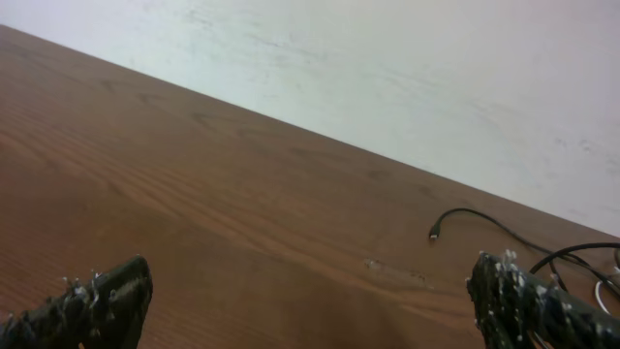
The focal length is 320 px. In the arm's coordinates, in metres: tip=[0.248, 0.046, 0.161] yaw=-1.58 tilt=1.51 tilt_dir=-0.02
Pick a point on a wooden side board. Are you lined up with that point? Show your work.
Wooden side board: pixel (276, 221)
Where the gripper would land if lowered vertically: below the image
Error right in the image ≈ -0.006 m
Error up in the image ≈ 0.242 m
Image right, in the arm's axes = (cos(yaw), sin(yaw)) = (cos(-1.58), sin(-1.58)) = (-0.009, -1.000)
Image up, in the arm's axes = (-sin(yaw), cos(yaw)) = (1.000, -0.009)
Move = error right · image right + error up · image up = -0.006 · (-0.009, -1.000) + 0.242 · (1.000, -0.009) = (0.242, 0.004) m
Target = tip + move = (0.248, 0.046) + (0.242, 0.004) = (0.490, 0.050) m
Length of the move = √(0.242² + 0.004²) = 0.242 m
Lined up (within 0.02 m)? 0.242 ≥ 0.02, so no
